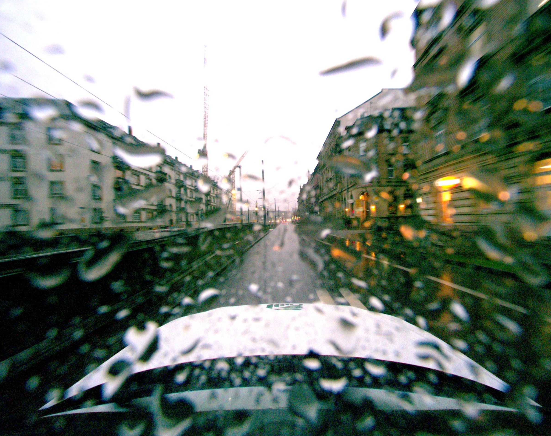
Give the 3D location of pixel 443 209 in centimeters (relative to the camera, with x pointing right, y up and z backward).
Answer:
(1167, 60, -1513)

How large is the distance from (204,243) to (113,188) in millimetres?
34683

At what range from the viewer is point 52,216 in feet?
90.3

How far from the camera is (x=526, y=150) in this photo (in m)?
7.75

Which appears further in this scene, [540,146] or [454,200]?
[454,200]

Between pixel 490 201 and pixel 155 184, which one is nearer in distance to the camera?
pixel 490 201

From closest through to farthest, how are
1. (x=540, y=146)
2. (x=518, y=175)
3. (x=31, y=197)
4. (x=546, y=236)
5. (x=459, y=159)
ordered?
(x=540, y=146)
(x=546, y=236)
(x=518, y=175)
(x=459, y=159)
(x=31, y=197)

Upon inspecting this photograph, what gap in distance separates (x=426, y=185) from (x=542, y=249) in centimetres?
877

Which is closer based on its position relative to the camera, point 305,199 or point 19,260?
point 19,260

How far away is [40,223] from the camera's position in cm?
2734

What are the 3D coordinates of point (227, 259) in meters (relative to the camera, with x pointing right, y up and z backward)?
(-1.75, -1.48, -8.11)

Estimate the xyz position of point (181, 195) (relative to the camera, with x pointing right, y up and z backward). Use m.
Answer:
(-22.83, 5.26, -54.79)

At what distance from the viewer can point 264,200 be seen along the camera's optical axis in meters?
33.0

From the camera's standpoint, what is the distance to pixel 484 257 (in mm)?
7430

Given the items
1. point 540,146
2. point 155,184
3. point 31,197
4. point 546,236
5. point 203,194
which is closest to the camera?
point 540,146

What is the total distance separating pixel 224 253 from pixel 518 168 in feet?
43.4

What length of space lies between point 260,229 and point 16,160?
1197 inches

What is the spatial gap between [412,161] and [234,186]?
14.3 meters

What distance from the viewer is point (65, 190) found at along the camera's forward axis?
27602mm

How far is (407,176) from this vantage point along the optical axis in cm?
1745

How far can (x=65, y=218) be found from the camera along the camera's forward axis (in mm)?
27670

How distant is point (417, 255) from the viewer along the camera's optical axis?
9287 millimetres

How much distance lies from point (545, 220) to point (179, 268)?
14.1 meters
